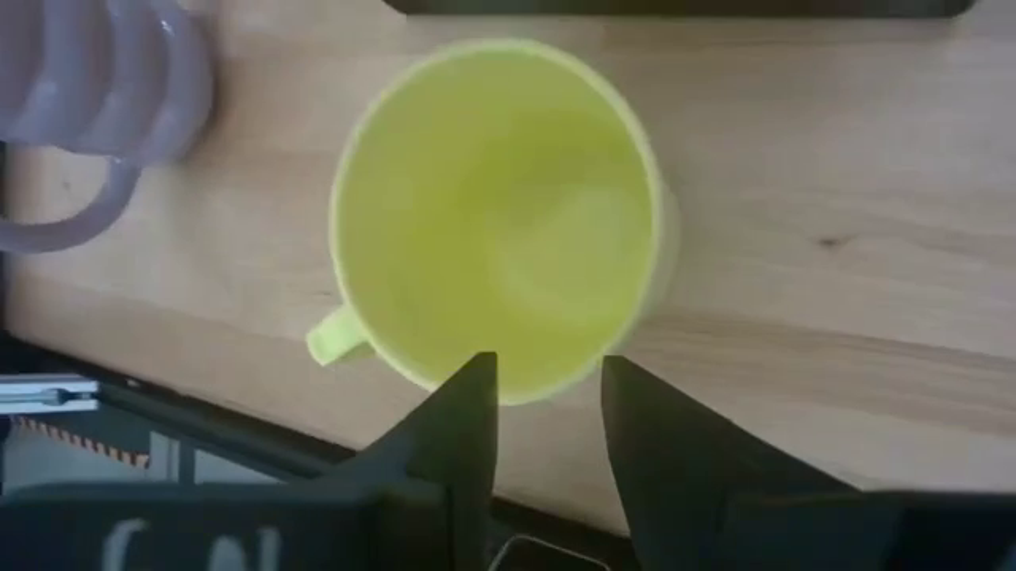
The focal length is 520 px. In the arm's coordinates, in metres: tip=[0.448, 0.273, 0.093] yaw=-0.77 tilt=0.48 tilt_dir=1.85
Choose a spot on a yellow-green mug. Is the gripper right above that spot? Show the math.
Yellow-green mug: pixel (502, 213)
Where the gripper would land: (644, 301)
Error right in the image ≈ -0.052 m
Error up in the image ≈ 0.035 m
Image right, in the arm's axes = (cos(yaw), sin(yaw)) = (cos(-0.77), sin(-0.77)) = (0.718, -0.696)
Image up, in the arm's axes = (-sin(yaw), cos(yaw)) = (0.696, 0.718)
Move = error right × image right + error up × image up = -0.052 × (0.718, -0.696) + 0.035 × (0.696, 0.718) = (-0.013, 0.061) m
Goal = tip + move = (0.448, 0.273) + (-0.013, 0.061) = (0.435, 0.334) m
Distance to move = √((-0.013)² + 0.061²) = 0.062 m
Lined up (within 0.02 m)? 0.062 ≥ 0.02, so no
